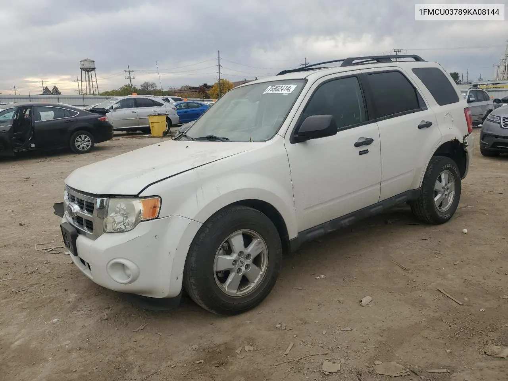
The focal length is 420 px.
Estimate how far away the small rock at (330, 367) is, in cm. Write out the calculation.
Endpoints: (321, 367), (340, 367)
Physical span ≈ 11.4 cm
Span in the image = 340 - 321 = 19 px
Distance from the camera = focal length × physical span / span in the image = 420 × 11.4 / 19 = 252.0 cm
